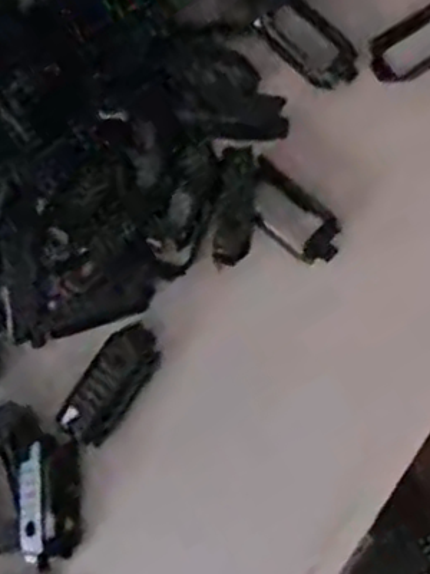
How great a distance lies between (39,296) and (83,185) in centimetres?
5.0

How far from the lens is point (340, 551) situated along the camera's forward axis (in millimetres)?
359

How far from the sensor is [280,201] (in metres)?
0.38

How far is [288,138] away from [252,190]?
27mm

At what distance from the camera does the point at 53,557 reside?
34.7cm

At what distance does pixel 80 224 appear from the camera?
0.37m

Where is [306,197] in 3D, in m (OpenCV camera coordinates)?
(0.039, -0.038, 0.376)

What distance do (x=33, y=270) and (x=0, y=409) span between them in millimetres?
58

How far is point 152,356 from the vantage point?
0.37 metres

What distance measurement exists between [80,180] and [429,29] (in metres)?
0.17

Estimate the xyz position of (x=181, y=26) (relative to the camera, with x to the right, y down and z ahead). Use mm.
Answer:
(-14, -112, 388)

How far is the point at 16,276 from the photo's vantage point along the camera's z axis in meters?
0.37

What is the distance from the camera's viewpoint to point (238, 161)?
14.78 inches

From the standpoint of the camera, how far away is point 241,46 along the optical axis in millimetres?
384

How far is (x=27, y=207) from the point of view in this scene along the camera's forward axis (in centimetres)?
37.6

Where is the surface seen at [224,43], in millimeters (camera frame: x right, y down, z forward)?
(4, -104, 385)
